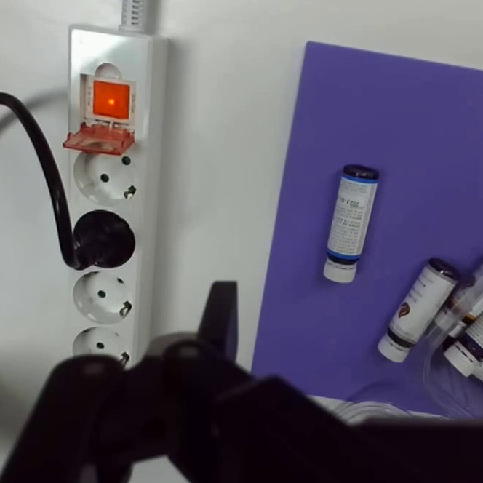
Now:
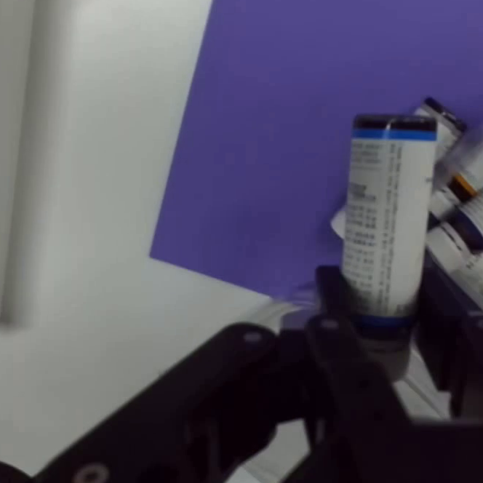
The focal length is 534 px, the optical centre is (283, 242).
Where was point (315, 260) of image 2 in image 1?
[369, 372]
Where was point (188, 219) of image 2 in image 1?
[273, 356]
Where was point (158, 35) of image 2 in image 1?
[241, 242]
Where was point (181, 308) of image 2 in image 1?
hidden
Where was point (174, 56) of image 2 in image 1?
[253, 254]
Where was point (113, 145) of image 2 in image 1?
hidden
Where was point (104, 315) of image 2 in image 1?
hidden
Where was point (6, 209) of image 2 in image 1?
hidden
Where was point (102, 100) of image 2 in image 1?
[206, 288]
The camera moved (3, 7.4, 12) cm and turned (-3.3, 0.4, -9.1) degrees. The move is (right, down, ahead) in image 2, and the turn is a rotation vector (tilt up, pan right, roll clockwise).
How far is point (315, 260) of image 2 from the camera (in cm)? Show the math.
Same point in image 1: (369, 372)
Lens distortion: small
Corrected for the turn = (369, 372) rotated by (3.3, -0.4, 9.1) degrees = (345, 351)
Parallax in y = 351 - 260 = 91 px
Pixels from centre = 351 - 242 = 109 px
Depth = (focal length * move down - pixels from centre * move ahead) / parallax = (534 * 7.4 - 109 * 12) / 91 = (3951.6 - 1308) / 91 = 2643.6 / 91 = 29.1 cm
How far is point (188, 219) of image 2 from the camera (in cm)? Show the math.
Same point in image 1: (273, 356)
Lens distortion: small
Corrected for the turn = (273, 356) rotated by (3.3, -0.4, 9.1) degrees = (254, 321)
Parallax in y = 321 - 219 = 102 px
Pixels from centre = 321 - 242 = 79 px
Depth = (focal length * move down - pixels from centre * move ahead) / parallax = (534 * 7.4 - 79 * 12) / 102 = (3951.6 - 948) / 102 = 3003.6 / 102 = 29.4 cm
